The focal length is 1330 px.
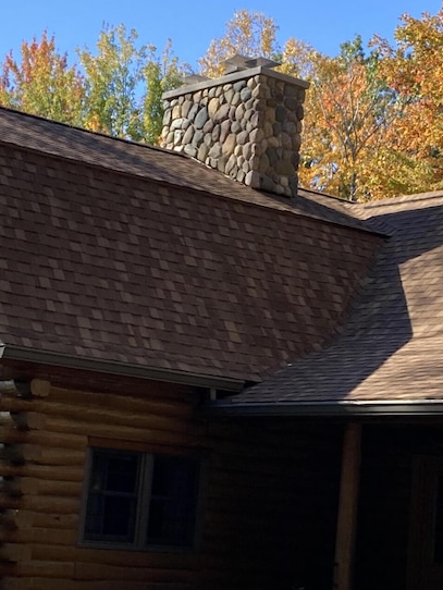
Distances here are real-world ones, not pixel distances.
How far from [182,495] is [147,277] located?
8.23ft

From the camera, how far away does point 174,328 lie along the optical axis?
14.8 metres

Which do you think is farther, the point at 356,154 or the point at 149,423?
the point at 356,154

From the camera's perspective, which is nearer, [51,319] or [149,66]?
[51,319]

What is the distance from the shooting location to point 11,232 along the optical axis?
1428cm

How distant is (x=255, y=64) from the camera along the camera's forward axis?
67.2ft

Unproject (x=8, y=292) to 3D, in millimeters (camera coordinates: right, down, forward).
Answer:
(-2175, -28, 13562)

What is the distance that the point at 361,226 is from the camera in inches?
734

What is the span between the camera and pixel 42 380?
13.4m

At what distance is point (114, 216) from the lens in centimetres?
1554

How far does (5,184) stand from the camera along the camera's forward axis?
1471 centimetres

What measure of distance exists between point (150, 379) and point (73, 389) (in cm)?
82

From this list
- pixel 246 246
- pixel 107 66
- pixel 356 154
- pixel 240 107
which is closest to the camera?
pixel 246 246

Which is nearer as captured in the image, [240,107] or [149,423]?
[149,423]

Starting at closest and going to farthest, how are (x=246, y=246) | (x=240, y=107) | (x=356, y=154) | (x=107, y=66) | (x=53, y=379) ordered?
(x=53, y=379) < (x=246, y=246) < (x=240, y=107) < (x=356, y=154) < (x=107, y=66)

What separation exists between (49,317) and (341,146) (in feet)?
72.3

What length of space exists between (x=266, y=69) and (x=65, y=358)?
26.2 feet

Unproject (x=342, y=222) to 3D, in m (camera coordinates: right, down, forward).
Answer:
(1.67, -1.00, 18.26)

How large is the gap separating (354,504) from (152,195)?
483 centimetres

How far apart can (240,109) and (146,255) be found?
4.96 metres

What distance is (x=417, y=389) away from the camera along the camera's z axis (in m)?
12.5

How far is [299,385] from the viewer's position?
46.3 ft

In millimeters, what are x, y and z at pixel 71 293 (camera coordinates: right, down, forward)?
(-1600, -18, 14152)
